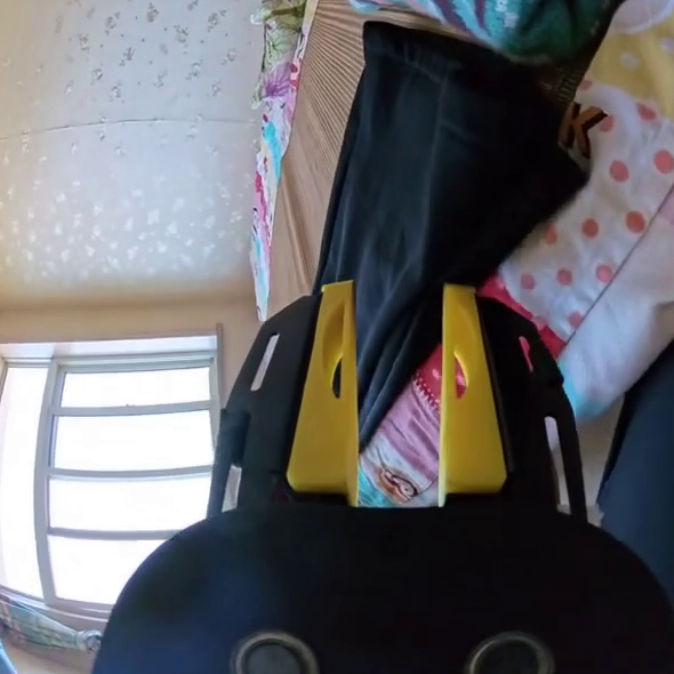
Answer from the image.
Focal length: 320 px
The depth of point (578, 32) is 81 millimeters.
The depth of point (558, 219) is 129 millimeters.
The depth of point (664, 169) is 73 millimeters.
